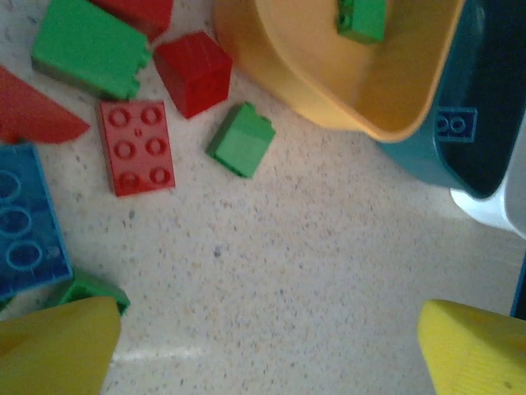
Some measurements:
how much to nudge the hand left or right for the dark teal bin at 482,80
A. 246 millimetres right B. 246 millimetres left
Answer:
A. 246 millimetres right
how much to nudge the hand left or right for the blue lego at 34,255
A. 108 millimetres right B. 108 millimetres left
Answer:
B. 108 millimetres left
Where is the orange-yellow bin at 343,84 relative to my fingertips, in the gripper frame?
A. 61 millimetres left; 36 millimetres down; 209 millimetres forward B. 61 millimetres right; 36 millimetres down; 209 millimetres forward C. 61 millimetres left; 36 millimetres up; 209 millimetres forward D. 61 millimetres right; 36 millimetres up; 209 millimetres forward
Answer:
D. 61 millimetres right; 36 millimetres up; 209 millimetres forward
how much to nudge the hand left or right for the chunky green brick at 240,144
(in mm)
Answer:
18 millimetres left.
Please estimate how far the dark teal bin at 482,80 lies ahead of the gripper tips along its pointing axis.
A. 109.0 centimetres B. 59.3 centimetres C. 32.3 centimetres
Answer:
C. 32.3 centimetres
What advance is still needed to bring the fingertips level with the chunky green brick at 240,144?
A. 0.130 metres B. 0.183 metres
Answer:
A. 0.130 metres
